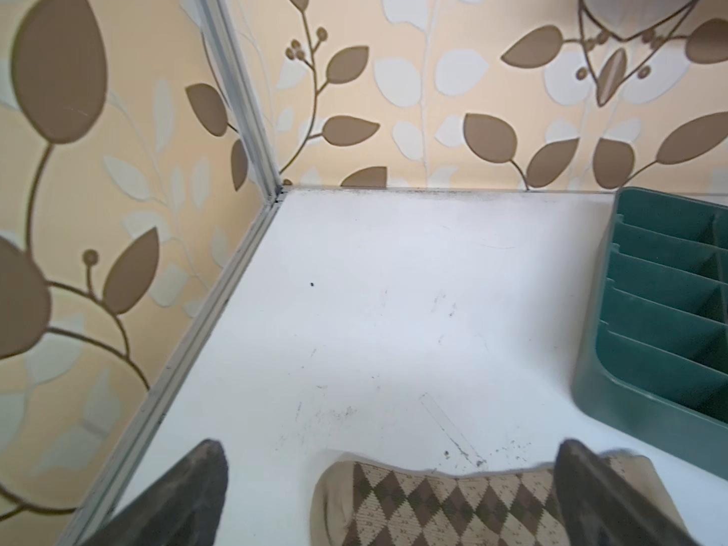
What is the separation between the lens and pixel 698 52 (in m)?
0.433

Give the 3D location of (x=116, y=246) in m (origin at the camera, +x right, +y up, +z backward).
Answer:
(-0.283, 0.029, -0.412)

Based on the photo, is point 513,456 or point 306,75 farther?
point 306,75

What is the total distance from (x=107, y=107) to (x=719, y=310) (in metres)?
0.692

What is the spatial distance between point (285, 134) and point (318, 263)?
274 mm

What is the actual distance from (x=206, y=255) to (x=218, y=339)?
16.2 centimetres

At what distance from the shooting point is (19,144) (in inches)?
12.57

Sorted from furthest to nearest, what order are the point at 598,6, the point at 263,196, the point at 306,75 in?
1. the point at 263,196
2. the point at 306,75
3. the point at 598,6

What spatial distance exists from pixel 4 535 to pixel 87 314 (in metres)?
0.186

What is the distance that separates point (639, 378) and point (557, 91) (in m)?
0.412

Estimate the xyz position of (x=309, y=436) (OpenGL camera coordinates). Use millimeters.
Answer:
(-54, -159, -356)

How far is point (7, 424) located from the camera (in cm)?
32.3

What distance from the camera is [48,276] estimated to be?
34.7 centimetres

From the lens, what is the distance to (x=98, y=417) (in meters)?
0.402

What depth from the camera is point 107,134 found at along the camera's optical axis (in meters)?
0.395

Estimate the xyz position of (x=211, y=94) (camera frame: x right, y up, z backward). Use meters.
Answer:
(-0.240, 0.267, -0.555)

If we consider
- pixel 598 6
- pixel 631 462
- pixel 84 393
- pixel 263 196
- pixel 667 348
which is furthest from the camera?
pixel 263 196

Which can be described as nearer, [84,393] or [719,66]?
[84,393]

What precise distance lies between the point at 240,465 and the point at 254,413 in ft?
0.157

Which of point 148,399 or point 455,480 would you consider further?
point 148,399

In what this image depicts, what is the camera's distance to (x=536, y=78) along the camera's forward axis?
0.497 meters

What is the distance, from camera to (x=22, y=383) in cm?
33.2

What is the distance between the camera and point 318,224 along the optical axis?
23.35 inches
